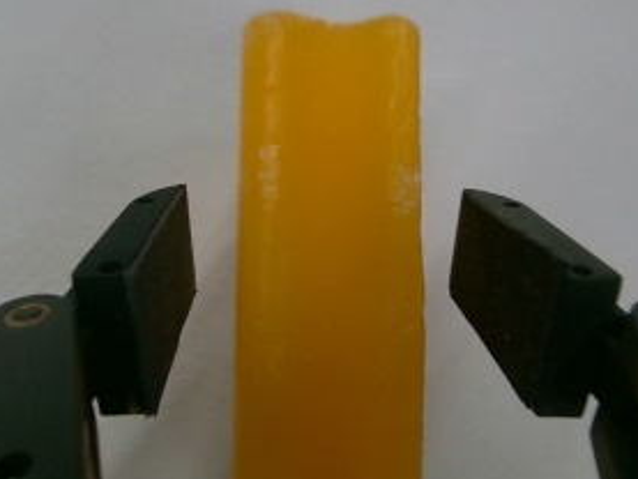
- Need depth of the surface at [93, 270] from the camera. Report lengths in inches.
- ~2.8 in
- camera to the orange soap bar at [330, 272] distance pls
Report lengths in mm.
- ~90 mm
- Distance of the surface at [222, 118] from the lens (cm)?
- ~14.3 cm
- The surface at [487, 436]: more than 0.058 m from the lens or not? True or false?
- true
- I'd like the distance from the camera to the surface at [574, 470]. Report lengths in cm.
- ~14.6 cm
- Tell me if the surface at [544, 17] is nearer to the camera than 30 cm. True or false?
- true
